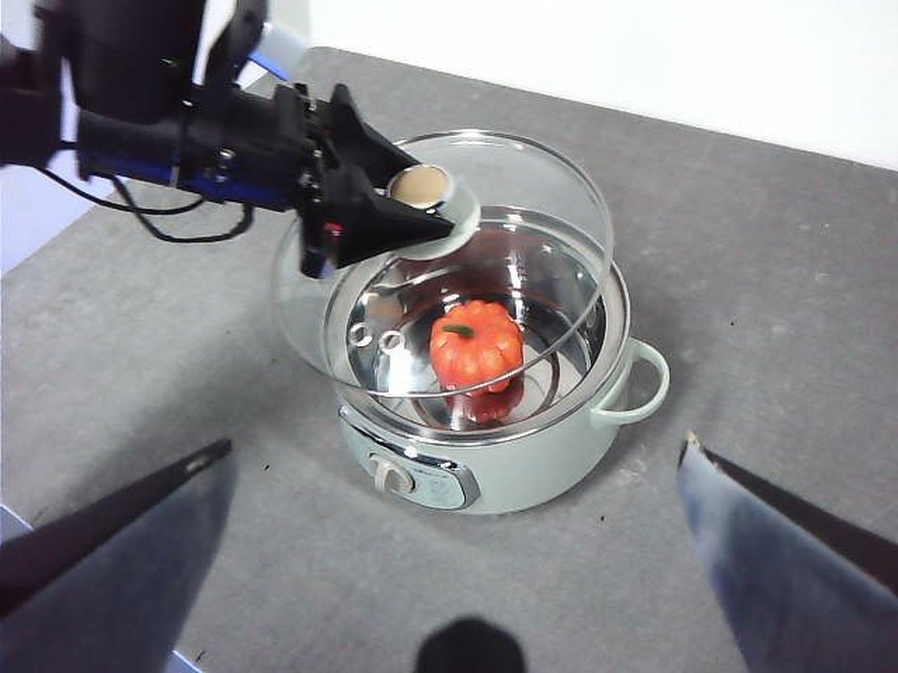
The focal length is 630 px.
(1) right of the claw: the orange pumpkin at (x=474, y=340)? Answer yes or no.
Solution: Yes.
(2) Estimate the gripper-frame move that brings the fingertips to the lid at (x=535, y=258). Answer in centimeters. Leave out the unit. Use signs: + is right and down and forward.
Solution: 6.5, 6.3, 41.2
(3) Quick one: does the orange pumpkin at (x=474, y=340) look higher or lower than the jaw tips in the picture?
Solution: Higher.
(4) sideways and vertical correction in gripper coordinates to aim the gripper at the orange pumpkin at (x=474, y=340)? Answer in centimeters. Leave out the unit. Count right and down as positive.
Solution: 1.3, 11.5
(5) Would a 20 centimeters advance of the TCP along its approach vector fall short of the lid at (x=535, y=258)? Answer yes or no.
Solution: Yes.
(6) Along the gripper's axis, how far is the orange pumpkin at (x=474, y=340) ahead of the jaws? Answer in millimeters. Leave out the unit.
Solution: 355
